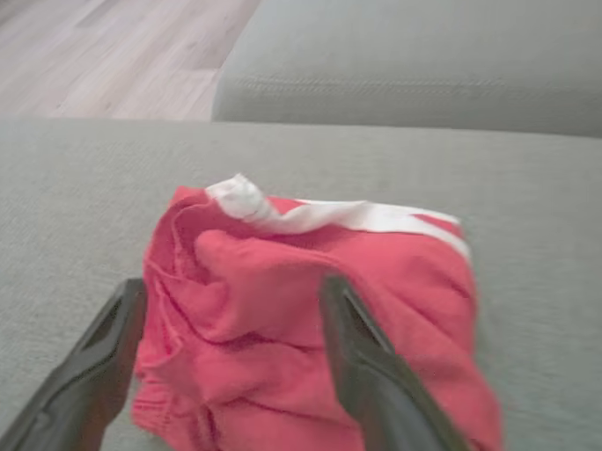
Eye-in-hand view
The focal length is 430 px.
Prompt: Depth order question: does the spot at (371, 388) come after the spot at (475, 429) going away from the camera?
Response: no

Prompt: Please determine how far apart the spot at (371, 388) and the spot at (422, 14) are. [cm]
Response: 51.2

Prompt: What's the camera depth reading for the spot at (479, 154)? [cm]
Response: 31.9

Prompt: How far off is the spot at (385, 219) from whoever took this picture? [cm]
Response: 22.6

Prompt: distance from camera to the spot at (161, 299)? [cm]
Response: 17.6

